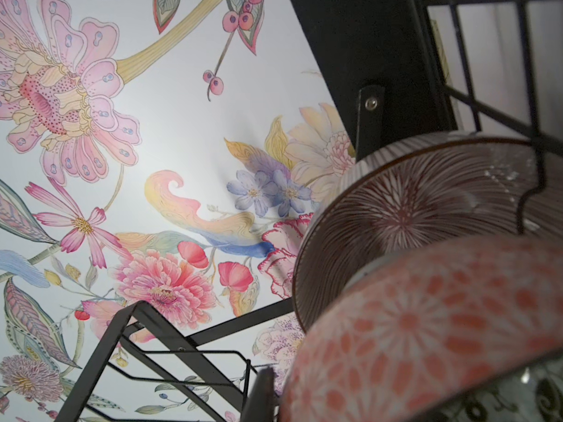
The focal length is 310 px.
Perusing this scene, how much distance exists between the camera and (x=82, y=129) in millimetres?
285

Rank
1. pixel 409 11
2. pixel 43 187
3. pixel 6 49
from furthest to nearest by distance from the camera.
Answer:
pixel 43 187 → pixel 6 49 → pixel 409 11

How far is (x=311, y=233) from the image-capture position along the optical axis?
11.2 centimetres

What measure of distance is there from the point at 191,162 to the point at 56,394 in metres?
0.438

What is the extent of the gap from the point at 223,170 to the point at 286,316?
7.48 inches

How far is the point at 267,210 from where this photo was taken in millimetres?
315

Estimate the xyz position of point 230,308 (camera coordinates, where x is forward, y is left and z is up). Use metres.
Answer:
(0.382, 0.063, -0.112)

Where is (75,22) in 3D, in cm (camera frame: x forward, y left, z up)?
(24.5, 16.2, 13.9)

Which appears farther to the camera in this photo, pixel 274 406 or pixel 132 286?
pixel 132 286

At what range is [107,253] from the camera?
1.148ft

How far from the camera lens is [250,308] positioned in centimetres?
38.1

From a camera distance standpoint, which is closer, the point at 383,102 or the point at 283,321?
the point at 383,102

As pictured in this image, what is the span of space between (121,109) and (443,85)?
0.841 feet

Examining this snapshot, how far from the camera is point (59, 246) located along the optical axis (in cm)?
34.8

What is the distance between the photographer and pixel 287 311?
377 millimetres

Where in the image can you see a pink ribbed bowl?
[427,204]

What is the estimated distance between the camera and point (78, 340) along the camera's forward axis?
16.53 inches

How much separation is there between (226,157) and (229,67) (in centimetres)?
7.4
